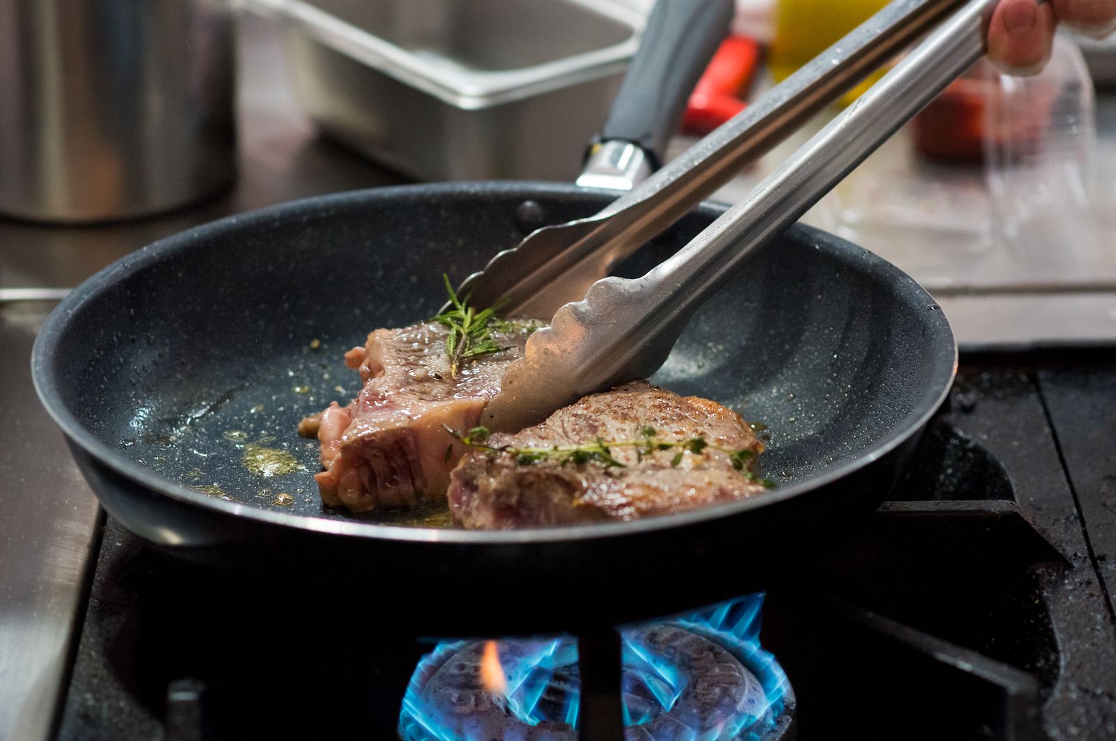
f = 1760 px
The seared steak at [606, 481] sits 533 millimetres from the camera.
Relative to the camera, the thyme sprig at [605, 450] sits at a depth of 542 millimetres.
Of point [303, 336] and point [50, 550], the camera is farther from point [303, 336].
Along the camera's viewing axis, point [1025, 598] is 577 millimetres out.
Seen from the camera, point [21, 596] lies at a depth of 577 millimetres.
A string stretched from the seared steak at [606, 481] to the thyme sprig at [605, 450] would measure 13 millimetres.
